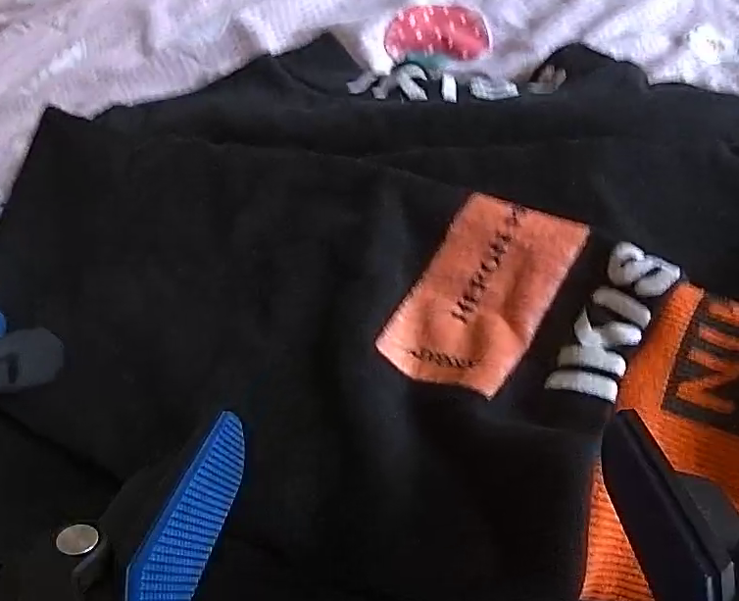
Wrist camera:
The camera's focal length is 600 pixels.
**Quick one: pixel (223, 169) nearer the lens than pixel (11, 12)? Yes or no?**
Yes

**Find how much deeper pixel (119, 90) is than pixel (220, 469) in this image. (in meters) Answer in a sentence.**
It's 0.23 metres farther away.

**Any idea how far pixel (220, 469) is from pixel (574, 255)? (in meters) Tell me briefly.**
0.12 metres or so.

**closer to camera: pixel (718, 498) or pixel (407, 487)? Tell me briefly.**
Looks like pixel (718, 498).

